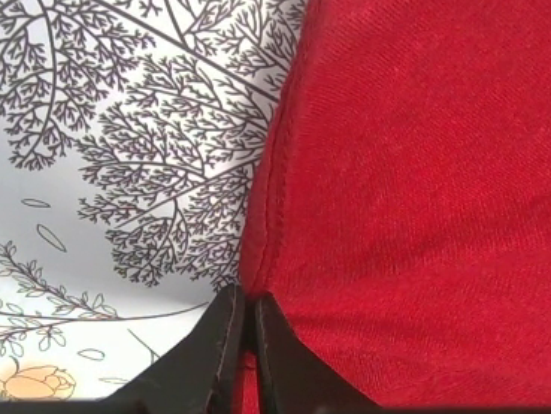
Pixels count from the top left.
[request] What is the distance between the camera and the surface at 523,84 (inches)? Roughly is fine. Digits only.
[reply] 5
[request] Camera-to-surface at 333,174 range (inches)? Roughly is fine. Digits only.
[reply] 5
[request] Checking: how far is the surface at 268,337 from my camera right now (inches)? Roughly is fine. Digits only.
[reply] 4
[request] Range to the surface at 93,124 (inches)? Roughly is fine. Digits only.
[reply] 5
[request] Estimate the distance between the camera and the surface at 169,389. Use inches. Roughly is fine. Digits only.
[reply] 3
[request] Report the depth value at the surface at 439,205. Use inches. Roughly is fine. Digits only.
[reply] 6
